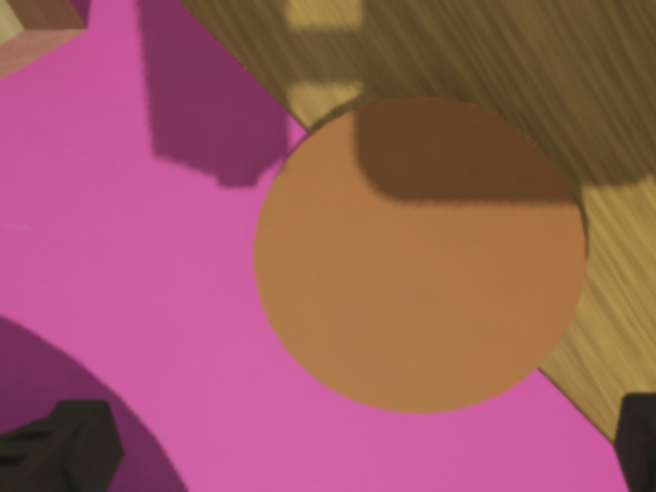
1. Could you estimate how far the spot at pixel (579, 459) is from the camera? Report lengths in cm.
Around 20.8 centimeters.
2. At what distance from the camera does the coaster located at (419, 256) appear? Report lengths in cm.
Somewhere near 19.2 centimeters.
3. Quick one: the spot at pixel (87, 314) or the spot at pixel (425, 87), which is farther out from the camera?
That's the spot at pixel (87, 314).
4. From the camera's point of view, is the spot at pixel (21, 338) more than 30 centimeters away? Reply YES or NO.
NO
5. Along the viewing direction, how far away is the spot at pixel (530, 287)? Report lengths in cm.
Looks like 19.0 centimeters.
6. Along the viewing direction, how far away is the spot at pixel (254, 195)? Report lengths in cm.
That's 19.8 centimeters.
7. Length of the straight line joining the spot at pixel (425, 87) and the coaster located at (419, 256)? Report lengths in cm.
Roughly 4.5 centimeters.
